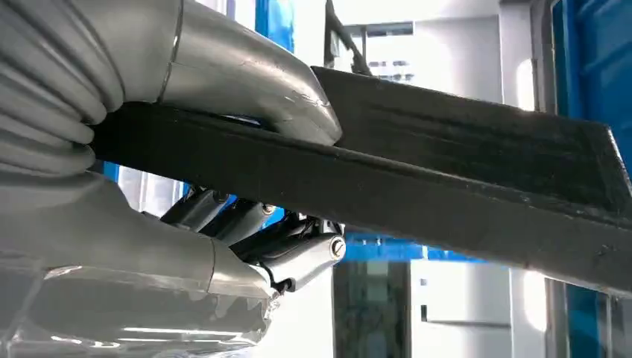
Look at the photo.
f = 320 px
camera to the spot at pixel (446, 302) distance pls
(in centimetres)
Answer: It's roughly 243.8 cm from the lens.
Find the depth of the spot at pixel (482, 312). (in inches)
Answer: Maybe 95.1 in.
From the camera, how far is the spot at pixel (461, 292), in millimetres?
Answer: It's 2398 mm away.
